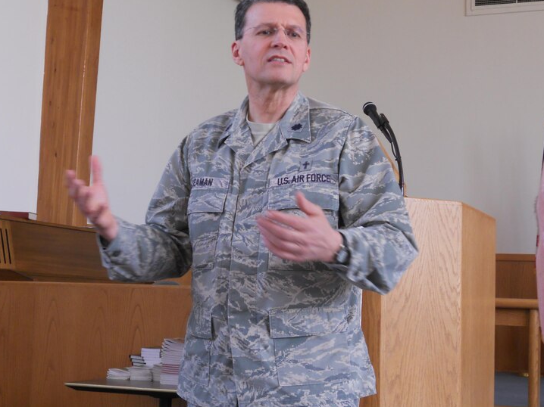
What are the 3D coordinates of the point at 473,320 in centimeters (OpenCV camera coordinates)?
(73, 43, 289)

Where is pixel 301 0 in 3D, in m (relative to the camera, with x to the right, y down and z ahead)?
(0.06, -0.42, 1.66)

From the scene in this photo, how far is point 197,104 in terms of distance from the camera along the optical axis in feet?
20.8

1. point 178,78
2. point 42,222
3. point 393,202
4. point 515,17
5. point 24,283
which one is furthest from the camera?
point 515,17

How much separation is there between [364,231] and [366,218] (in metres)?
0.07

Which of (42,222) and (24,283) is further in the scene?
(42,222)

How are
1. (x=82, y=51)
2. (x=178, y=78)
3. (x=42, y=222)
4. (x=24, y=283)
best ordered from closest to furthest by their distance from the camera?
(x=24, y=283) < (x=42, y=222) < (x=82, y=51) < (x=178, y=78)

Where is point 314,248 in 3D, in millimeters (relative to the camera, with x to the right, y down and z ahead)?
(69, 73, 1288)

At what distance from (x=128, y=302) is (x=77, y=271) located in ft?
3.67

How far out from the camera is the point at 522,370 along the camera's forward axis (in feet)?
21.8

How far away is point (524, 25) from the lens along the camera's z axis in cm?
708

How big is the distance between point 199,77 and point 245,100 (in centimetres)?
474

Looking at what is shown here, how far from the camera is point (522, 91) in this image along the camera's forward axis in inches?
276

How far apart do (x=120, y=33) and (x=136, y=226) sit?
158 inches

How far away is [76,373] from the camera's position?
9.90ft

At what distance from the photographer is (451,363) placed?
8.64 feet

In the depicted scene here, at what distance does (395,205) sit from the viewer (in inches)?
57.3

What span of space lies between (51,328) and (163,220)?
1.64 meters

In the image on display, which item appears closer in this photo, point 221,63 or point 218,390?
point 218,390

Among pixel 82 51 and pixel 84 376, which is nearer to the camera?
pixel 84 376

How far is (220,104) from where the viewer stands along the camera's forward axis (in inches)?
265

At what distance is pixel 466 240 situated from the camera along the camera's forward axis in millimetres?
2776

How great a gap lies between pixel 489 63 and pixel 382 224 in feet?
20.0
